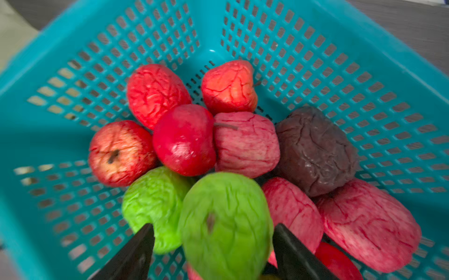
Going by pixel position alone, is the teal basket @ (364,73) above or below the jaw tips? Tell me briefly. In the image, the teal basket @ (364,73) is above the jaw tips.
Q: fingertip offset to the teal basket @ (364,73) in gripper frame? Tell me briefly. Looks like 10.6cm to the right, 7.8cm up and 6.2cm forward.
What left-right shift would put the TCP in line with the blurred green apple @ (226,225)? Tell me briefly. About 0.4cm to the right.
